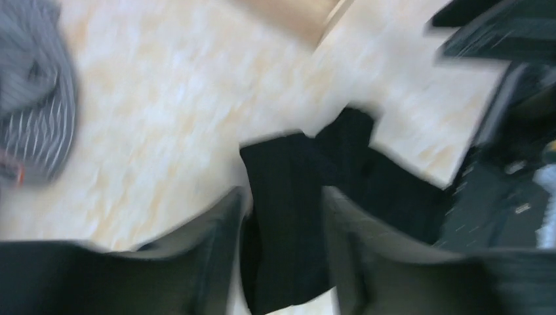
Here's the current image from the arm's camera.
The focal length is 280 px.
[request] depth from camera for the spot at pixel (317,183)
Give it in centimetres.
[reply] 29.6
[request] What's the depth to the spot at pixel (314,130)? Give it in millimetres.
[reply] 334
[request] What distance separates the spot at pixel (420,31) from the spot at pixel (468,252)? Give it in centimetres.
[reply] 31.6
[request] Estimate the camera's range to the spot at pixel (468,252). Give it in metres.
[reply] 0.317
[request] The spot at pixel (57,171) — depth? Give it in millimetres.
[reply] 260
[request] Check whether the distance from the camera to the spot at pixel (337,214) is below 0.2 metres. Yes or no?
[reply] yes
